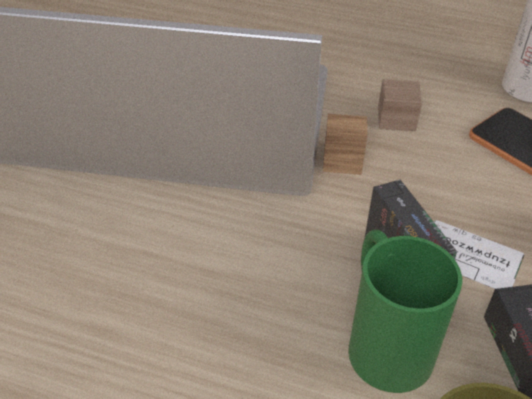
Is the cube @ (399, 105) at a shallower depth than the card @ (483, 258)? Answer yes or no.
No
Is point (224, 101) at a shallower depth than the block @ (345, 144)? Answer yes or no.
Yes
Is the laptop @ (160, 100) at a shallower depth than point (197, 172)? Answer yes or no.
Yes
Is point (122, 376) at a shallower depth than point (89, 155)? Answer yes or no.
Yes
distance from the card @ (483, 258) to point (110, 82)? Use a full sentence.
The real-world distance between the card @ (483, 258) and point (110, 82) is approximately 0.364m.
